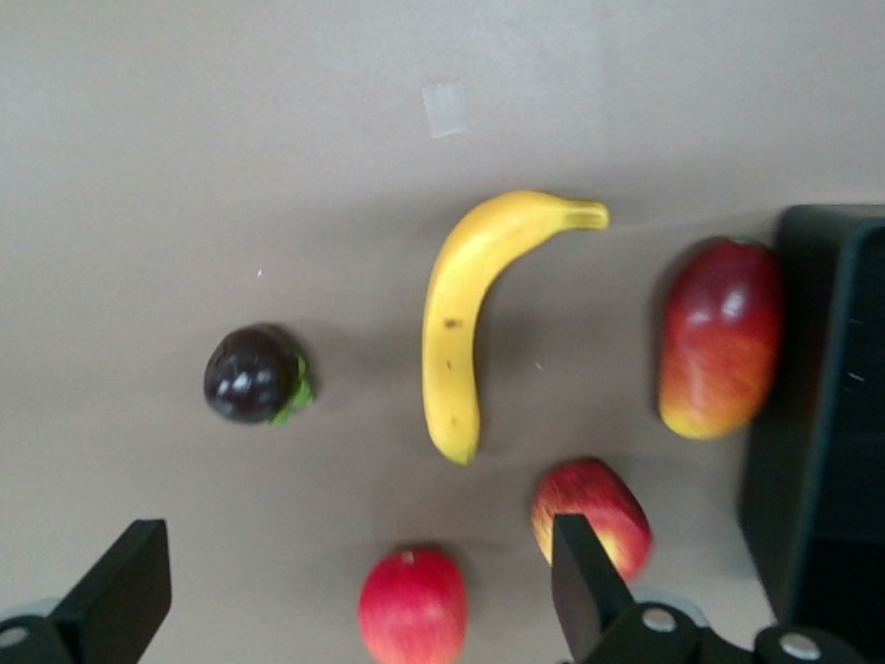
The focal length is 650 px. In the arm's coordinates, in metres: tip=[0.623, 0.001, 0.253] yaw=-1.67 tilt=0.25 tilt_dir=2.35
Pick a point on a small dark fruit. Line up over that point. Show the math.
Small dark fruit: pixel (253, 374)
Spot straight below the gripper: (451, 284)
Gap right in the image ≈ -0.120 m
Gap up in the image ≈ -0.057 m
Image right, in the arm's axes = (cos(yaw), sin(yaw)) = (cos(-1.67), sin(-1.67)) = (-0.099, -0.995)
Image up, in the arm's axes = (-sin(yaw), cos(yaw)) = (0.995, -0.099)
Move = gap right × image right + gap up × image up = -0.120 × (-0.099, -0.995) + (-0.057) × (0.995, -0.099) = (-0.045, 0.125) m
Goal = tip + move = (0.623, 0.001) + (-0.045, 0.125) = (0.578, 0.126) m
Distance to move = √((-0.045)² + 0.125²) = 0.133 m
Lined up to begin with (within 0.02 m)? 0.133 ≥ 0.02, so no
